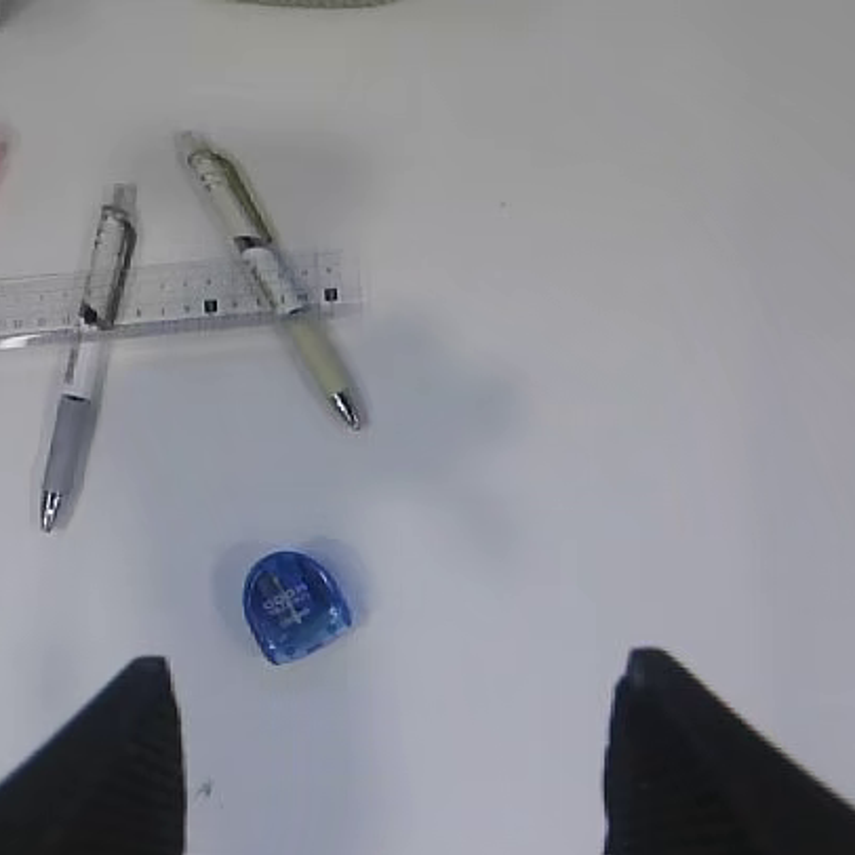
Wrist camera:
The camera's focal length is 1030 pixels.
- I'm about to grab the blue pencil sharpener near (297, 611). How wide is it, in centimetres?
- 3.7 centimetres
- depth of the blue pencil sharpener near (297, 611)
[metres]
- 0.393 metres
